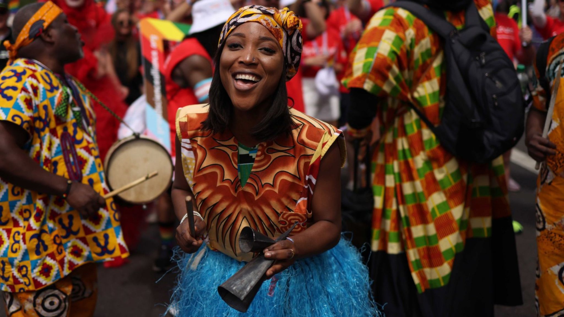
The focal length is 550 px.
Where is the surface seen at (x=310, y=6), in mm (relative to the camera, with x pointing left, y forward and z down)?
(-294, 5723, -1574)

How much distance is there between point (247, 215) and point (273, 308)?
14.2 inches

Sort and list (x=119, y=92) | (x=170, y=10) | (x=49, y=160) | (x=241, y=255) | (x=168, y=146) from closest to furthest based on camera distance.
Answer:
1. (x=241, y=255)
2. (x=49, y=160)
3. (x=168, y=146)
4. (x=119, y=92)
5. (x=170, y=10)

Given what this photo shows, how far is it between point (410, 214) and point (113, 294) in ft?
8.36

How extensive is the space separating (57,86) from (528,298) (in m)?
3.55

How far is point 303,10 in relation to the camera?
586 cm

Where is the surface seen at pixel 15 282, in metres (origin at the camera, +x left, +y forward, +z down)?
(1.30, 2.69, 0.60)

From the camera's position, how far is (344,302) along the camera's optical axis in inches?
85.1

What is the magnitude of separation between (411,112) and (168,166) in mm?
1578

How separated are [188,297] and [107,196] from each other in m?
1.04

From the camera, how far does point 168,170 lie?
142 inches

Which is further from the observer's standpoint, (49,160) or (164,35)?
(164,35)

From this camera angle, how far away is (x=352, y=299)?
220 centimetres

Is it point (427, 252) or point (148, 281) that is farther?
point (148, 281)

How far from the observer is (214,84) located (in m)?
2.15

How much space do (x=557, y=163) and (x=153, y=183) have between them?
91.7 inches

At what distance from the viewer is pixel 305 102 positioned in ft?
20.2

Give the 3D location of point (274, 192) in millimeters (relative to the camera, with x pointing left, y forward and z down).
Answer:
(27, 2086, 127)

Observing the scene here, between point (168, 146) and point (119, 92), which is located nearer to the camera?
point (168, 146)

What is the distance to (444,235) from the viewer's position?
10.6 ft

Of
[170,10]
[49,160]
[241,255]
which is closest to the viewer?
[241,255]

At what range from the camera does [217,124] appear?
2.10 meters

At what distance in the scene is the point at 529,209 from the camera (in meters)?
6.02
